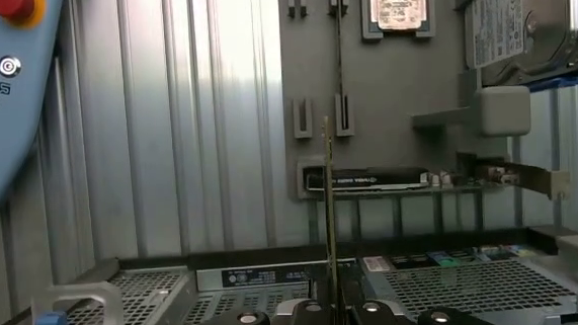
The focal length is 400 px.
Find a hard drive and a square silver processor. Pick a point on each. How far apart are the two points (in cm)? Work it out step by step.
Hard drive: pixel (523, 17), depth ~ 26.6 cm
Square silver processor: pixel (397, 0), depth ~ 34.6 cm
Gap across the image ~ 8.1 cm
Depth gap = 34.6 - 26.6 = 8.0 cm
Distance = sqrt(gap across the image**2 + depth gap**2) = sqrt(8.1**2 + 8.0**2) = 11.4 cm
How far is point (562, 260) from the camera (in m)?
0.32
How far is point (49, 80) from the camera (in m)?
0.35
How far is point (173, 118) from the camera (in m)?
0.36
